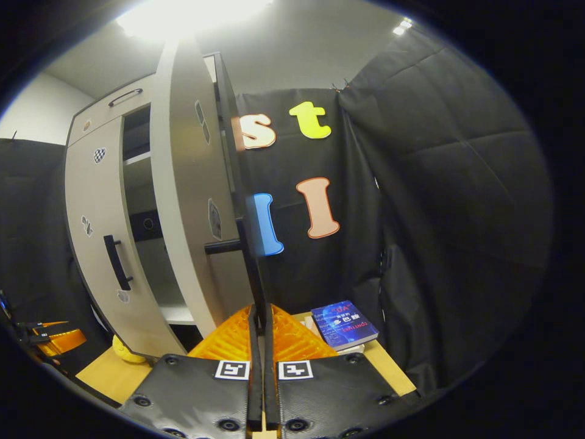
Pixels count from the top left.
What distance is the blue book at pixel (344, 322) from the camera at (centimeters)?
Measured from the camera, the blue book at pixel (344, 322) is 57.8 centimetres away.
please estimate depth for the spot at pixel (105, 220)
Give it in centimeters.
The depth of the spot at pixel (105, 220) is 29.0 centimetres.
Give the 3D distance separating the spot at pixel (105, 220) and the blue book at pixel (344, 322). Give it in centimeters.
In the real scene, the spot at pixel (105, 220) and the blue book at pixel (344, 322) are separated by 78.6 centimetres, point to point.
How far does the camera sit from the spot at pixel (281, 186) (centimeters)?
The depth at the spot at pixel (281, 186) is 90.2 centimetres.
How far from the camera would you say the spot at pixel (397, 200) is (centimeters)?
Judging by eye, the spot at pixel (397, 200) is 78.1 centimetres from the camera.
Distance of the spot at pixel (281, 186) relative to the spot at pixel (337, 241) (centimeters)?
distance from the spot at pixel (337, 241) to the spot at pixel (281, 186) is roughly 41.2 centimetres
What's the distance to the spot at pixel (337, 241) from the camera position (centimeters)?
The depth of the spot at pixel (337, 241) is 97.1 centimetres.
